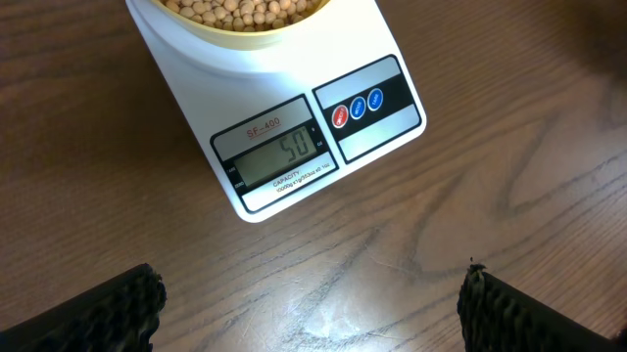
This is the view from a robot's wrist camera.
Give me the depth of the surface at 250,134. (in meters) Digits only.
0.199
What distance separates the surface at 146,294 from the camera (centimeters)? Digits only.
9.0
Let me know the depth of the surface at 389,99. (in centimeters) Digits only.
22.4
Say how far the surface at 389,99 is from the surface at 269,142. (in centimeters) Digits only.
9.0
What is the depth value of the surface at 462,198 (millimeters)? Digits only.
253
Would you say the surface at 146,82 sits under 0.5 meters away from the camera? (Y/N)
Y
